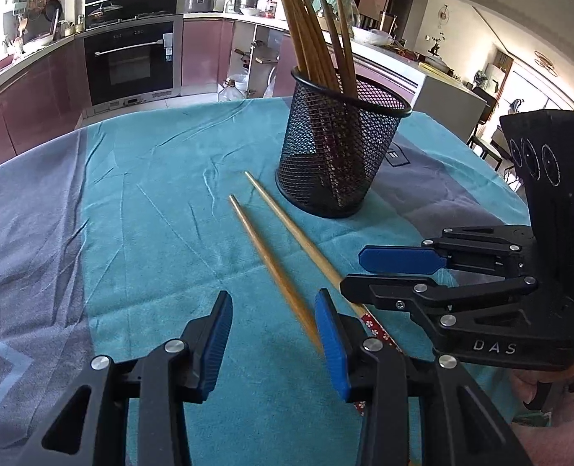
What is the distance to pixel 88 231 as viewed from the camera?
0.430 feet

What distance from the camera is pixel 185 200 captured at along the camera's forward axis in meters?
0.165

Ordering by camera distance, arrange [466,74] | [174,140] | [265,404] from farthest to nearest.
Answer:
[466,74] > [174,140] > [265,404]

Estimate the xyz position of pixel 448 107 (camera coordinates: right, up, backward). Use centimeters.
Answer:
(51.8, 39.3, -62.7)

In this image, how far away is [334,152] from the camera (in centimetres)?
14.6

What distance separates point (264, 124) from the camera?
9.88 inches

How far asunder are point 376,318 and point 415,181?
0.552ft

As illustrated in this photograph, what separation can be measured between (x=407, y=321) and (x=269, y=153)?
0.566 ft

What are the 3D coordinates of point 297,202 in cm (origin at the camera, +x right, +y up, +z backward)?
(0.8, 2.1, -18.0)

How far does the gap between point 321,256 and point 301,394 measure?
8.2 centimetres

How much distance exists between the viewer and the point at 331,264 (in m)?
0.155

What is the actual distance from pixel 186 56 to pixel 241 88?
0.638m

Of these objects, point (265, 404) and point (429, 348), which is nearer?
point (265, 404)

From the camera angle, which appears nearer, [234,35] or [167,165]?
[167,165]

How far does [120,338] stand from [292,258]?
106mm

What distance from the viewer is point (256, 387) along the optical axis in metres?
0.101

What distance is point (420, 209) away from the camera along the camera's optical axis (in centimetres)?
21.2

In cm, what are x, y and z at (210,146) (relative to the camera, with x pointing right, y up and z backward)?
(-6.7, 7.6, -21.1)

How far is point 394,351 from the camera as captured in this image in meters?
0.070

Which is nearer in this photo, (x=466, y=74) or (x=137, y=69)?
(x=137, y=69)

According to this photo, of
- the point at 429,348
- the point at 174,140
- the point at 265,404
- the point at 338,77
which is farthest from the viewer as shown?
the point at 174,140

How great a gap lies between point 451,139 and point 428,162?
7.26 inches

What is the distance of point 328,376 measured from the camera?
0.110 m
